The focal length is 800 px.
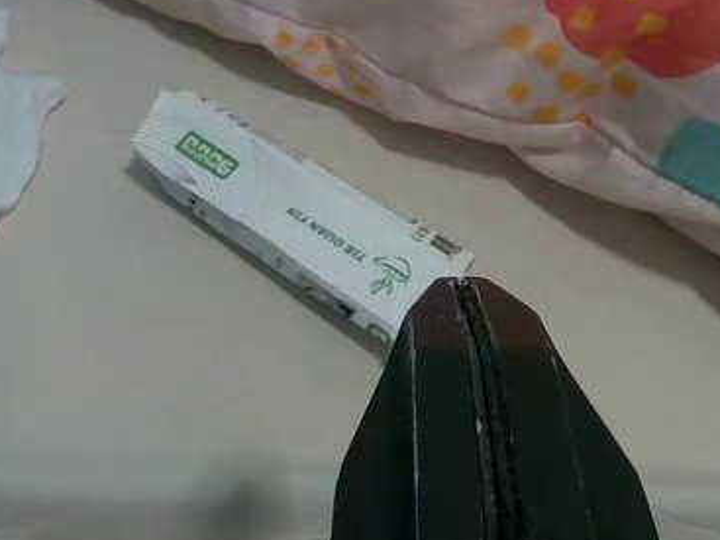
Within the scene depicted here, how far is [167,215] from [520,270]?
0.451 feet

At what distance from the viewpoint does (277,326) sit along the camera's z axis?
29.3cm

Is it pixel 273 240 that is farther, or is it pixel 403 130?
pixel 403 130

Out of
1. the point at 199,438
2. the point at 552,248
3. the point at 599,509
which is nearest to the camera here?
the point at 599,509

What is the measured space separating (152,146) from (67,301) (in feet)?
0.206

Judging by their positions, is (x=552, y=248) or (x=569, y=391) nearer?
(x=569, y=391)

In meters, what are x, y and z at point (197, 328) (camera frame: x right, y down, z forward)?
(-0.057, 0.021, 0.290)

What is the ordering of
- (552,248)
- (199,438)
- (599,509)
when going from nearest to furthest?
(599,509), (199,438), (552,248)

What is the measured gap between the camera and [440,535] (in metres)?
0.068

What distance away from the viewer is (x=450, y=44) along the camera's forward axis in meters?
0.285

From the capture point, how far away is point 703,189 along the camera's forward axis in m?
0.278

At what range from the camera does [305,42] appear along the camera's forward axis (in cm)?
32.0

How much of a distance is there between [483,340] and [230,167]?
0.223 metres

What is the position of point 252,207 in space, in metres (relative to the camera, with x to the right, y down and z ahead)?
(-0.038, -0.023, 0.292)

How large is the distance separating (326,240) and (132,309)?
0.240 feet

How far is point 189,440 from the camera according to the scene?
27.4 cm

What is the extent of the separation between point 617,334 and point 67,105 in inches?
9.41

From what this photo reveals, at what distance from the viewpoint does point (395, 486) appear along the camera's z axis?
73 mm

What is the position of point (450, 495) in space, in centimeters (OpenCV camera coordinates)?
(0.8, 1.9, 7.1)

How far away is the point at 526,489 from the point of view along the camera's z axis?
7.1 centimetres

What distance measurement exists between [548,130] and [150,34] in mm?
182

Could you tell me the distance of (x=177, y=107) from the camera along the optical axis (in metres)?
0.305
